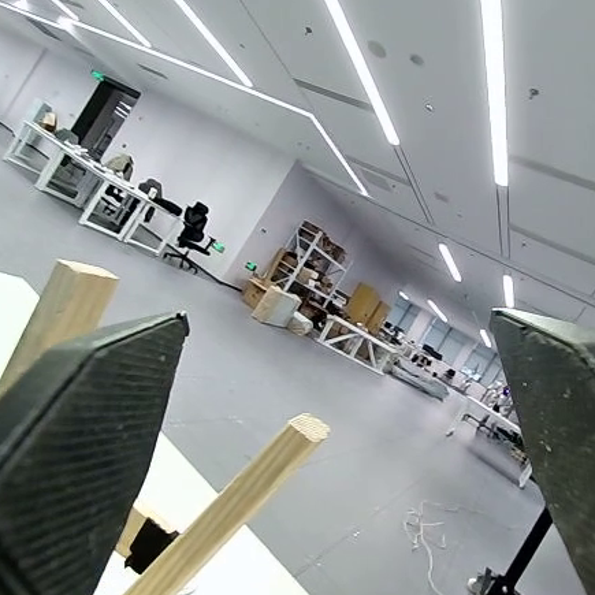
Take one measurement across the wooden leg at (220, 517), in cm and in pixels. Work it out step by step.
True span ≈ 1.7 cm
Edge pixels: (210, 507), (234, 531)
Span in the image = √((234 - 210)² + (531 - 507)²) = 34 px
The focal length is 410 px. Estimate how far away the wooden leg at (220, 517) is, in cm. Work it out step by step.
Depth = focal length · true span / span in the image = 410 · 1.7 / 34 = 20.5 cm
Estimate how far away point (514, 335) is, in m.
0.090
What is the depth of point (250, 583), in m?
0.417
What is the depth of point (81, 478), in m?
0.060
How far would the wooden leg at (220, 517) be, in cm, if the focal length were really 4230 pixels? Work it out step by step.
Depth = focal length · true span / span in the image = 4230 · 1.7 / 34 = 211.5 cm
